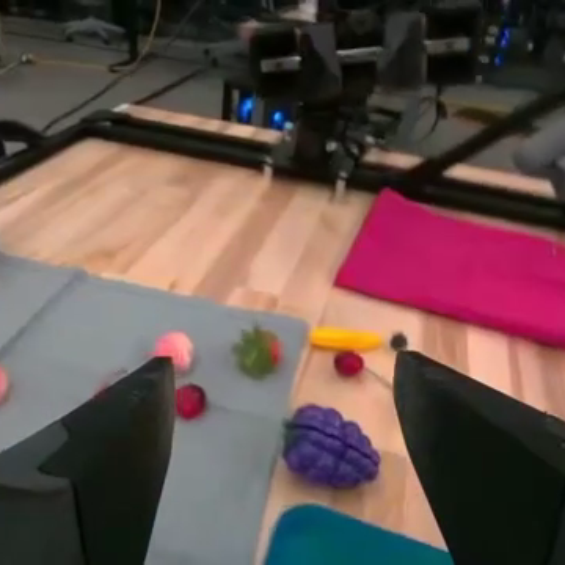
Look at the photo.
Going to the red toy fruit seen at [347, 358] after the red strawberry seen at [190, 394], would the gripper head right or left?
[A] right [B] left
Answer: [A] right
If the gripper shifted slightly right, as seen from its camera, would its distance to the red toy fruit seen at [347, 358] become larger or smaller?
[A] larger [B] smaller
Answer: [B] smaller
